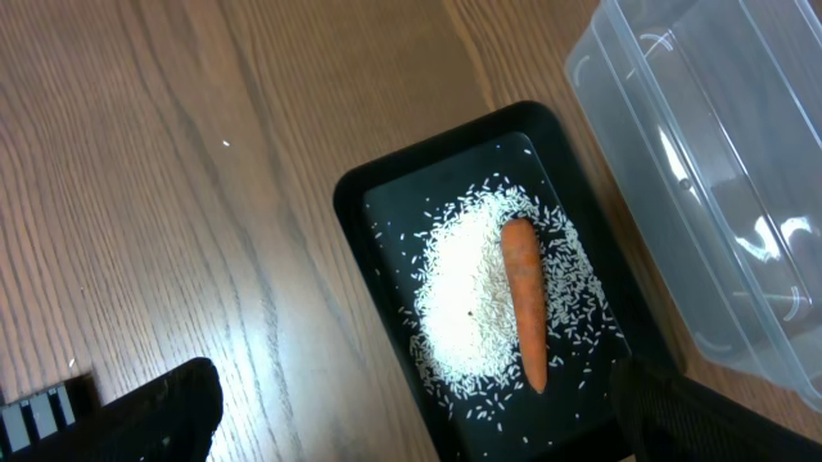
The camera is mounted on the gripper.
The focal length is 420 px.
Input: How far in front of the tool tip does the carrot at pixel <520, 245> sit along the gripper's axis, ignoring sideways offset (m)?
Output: I'd say 0.217 metres.
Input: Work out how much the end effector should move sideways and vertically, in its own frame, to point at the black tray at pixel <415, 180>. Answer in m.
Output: It's 0.001 metres right and 0.044 metres down in the gripper's frame.
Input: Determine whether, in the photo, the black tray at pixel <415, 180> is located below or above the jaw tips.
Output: The black tray at pixel <415, 180> appears above the jaw tips in the photo.
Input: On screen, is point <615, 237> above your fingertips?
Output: Yes.
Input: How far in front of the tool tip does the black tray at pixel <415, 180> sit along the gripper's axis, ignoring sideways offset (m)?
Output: I'd say 0.266 metres.
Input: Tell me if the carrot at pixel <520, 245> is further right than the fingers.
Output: Yes
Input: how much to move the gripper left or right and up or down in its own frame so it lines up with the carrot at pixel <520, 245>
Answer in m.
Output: The sideways and vertical offset from the gripper's axis to the carrot at pixel <520, 245> is 0.083 metres right and 0.081 metres down.
